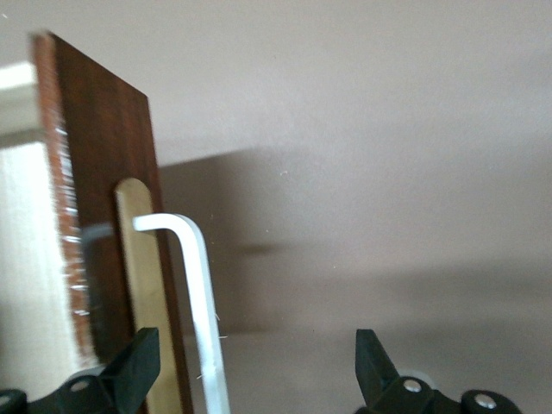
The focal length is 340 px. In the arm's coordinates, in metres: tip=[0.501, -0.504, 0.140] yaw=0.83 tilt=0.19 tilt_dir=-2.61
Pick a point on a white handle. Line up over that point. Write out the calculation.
White handle: at (203, 320)
Where the gripper would land: (296, 271)
Offset right in the image ≈ -0.024 m
Offset up in the image ≈ 0.011 m, after correcting for the viewing angle (in raw pixels, the point is below the landing spot)
Image right, in the arm's axes = (cos(yaw), sin(yaw)) = (cos(0.83), sin(0.83)) = (0.675, 0.738)
Image up, in the arm's axes = (-sin(yaw), cos(yaw)) = (-0.738, 0.675)
Move = offset right × image right + offset up × image up = -0.024 × (0.675, 0.738) + 0.011 × (-0.738, 0.675) = (-0.024, -0.010) m
New position = tip + move = (0.501, -0.504) + (-0.024, -0.010) = (0.477, -0.514) m
Distance to move = √((-0.024)² + (-0.010)²) = 0.026 m
Already lined up (within 0.02 m)? 0.026 ≥ 0.02, so no
